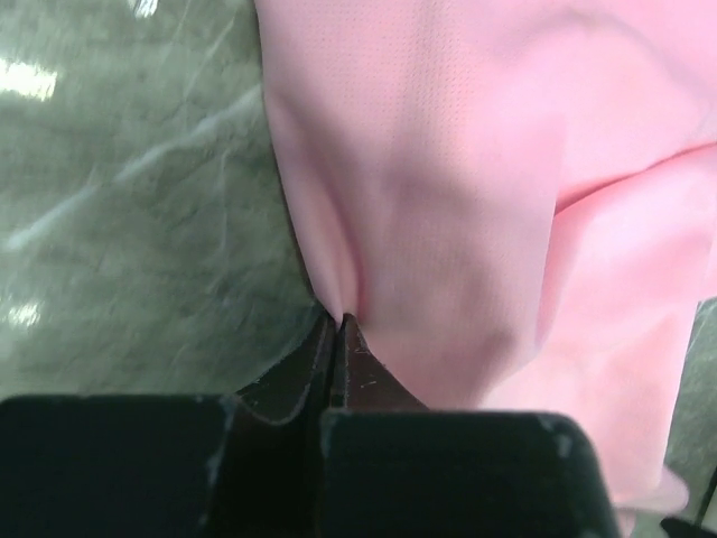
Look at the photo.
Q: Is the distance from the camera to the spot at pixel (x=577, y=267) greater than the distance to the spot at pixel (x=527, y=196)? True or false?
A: True.
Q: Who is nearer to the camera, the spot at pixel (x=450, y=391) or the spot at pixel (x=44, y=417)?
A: The spot at pixel (x=44, y=417).
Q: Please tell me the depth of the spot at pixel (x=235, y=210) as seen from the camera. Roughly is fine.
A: ~13 cm.
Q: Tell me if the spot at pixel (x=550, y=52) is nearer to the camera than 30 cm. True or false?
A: True.
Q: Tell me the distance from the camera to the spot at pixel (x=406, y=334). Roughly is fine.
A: ~14 cm.
